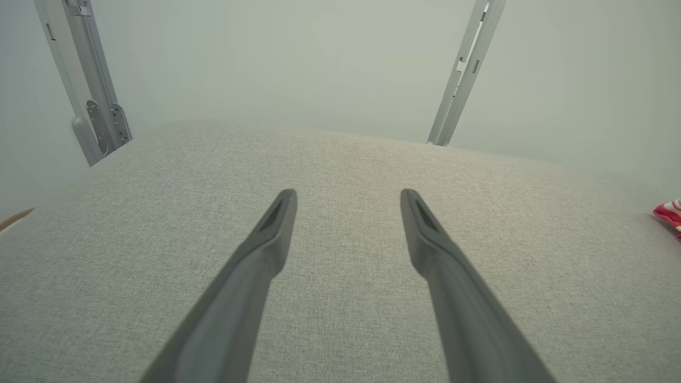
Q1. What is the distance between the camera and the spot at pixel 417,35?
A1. 67.8 centimeters

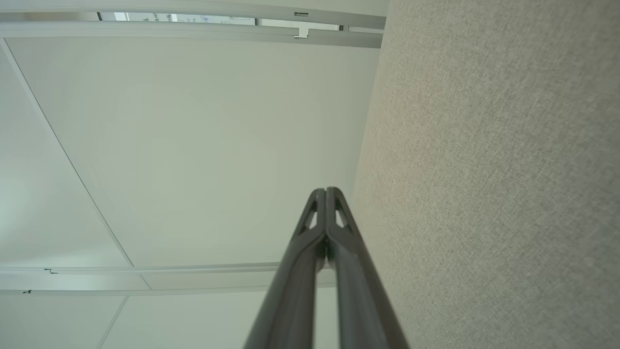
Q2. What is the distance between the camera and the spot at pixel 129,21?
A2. 64.5 centimeters

